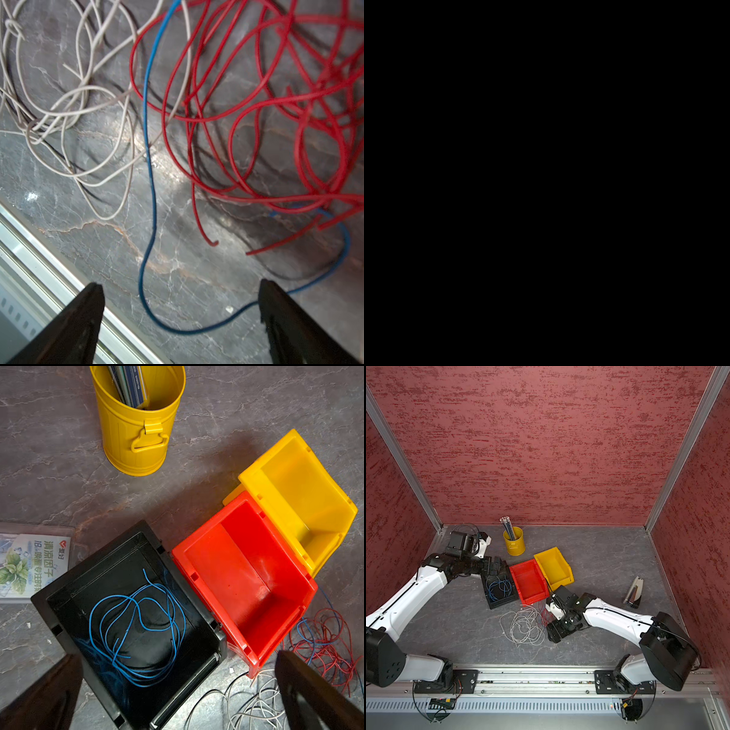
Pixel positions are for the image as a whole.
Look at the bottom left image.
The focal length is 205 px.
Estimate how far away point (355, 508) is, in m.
0.283
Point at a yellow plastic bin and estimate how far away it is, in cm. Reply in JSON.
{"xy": [300, 492], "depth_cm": 32.3}
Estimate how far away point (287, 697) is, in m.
0.087
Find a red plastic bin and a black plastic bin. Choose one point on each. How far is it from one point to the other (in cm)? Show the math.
Red plastic bin: pixel (236, 568), depth: about 30.7 cm
Black plastic bin: pixel (200, 618), depth: about 21.3 cm
Offset in the image plane: about 7.5 cm
Depth offset = 30.7 - 21.3 = 9.4 cm
Distance = sqrt(offset in the image plane^2 + depth offset^2) = sqrt(7.5^2 + 9.4^2) = 12.0 cm
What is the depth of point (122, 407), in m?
0.188
